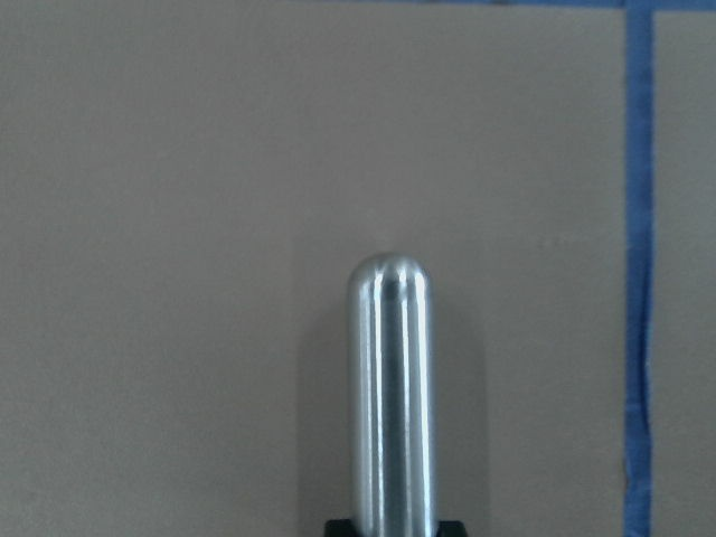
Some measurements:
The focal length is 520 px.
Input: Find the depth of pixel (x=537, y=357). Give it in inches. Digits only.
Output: 6.6
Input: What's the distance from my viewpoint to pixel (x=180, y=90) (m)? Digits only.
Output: 0.160
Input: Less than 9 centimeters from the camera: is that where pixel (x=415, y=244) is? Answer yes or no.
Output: No
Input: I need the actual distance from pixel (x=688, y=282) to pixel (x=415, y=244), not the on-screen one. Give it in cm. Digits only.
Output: 9.1
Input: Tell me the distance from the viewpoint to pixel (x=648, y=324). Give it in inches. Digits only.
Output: 6.7
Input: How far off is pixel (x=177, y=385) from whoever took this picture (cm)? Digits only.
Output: 16.1
